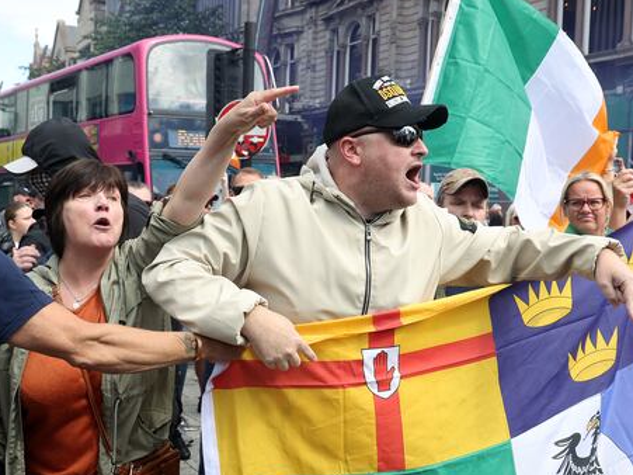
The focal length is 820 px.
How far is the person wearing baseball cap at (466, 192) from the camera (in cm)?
450.4
